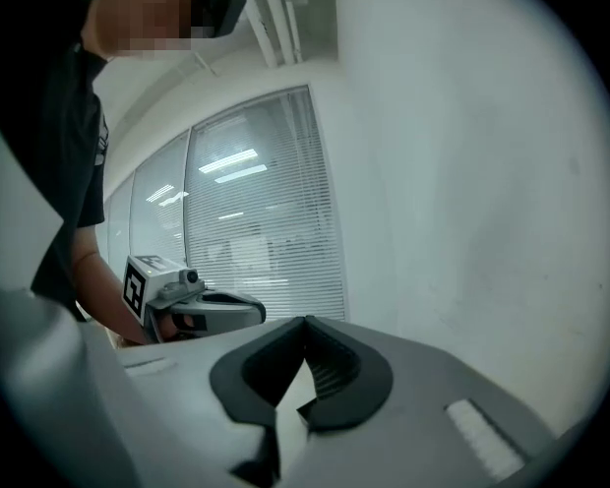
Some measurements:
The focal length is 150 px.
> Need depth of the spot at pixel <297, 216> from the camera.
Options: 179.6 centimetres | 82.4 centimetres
82.4 centimetres
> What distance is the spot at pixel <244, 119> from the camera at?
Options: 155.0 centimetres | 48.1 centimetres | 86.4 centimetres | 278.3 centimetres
86.4 centimetres
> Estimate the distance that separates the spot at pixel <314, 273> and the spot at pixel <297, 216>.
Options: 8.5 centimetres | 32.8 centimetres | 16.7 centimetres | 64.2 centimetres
32.8 centimetres
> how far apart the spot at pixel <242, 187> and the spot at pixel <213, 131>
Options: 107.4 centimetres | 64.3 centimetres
64.3 centimetres
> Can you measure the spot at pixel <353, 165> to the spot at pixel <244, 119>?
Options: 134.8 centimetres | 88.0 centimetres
88.0 centimetres
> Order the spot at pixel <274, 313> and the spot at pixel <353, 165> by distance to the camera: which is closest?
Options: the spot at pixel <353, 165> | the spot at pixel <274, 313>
the spot at pixel <353, 165>
